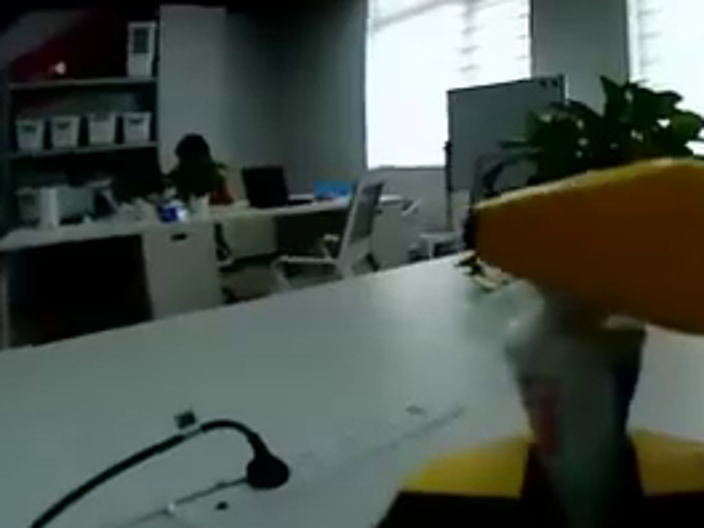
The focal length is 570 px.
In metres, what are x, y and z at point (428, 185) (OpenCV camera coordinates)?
(0.524, -0.541, 3.838)

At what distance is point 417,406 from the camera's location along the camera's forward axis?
1.846ft

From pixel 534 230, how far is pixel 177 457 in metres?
0.49

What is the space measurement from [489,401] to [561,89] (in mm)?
2355

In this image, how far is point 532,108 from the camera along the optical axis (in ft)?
8.69

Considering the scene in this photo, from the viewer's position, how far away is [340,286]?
1.15 m

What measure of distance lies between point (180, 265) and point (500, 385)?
2.46m

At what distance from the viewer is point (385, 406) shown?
0.57 metres

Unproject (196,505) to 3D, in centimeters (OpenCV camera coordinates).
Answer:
(-13.9, 18.8, 41.3)

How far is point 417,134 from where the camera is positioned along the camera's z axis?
3870 mm

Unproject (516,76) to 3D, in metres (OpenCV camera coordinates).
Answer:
(0.914, -1.088, 3.012)

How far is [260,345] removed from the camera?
807 millimetres

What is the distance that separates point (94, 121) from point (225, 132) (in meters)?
1.30

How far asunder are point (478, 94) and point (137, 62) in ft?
11.07

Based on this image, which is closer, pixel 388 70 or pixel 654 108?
pixel 654 108

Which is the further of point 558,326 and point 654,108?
point 654,108

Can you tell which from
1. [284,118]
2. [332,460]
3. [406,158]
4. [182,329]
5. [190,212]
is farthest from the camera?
[284,118]

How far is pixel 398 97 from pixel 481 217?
13.451 ft

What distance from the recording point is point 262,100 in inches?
209.11

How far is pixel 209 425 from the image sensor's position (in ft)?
1.37

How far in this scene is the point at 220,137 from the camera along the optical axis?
5.16 metres

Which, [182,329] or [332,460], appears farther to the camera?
[182,329]

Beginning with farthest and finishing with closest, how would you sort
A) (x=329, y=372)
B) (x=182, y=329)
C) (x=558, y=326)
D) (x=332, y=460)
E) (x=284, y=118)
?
(x=284, y=118) > (x=182, y=329) > (x=329, y=372) > (x=332, y=460) > (x=558, y=326)
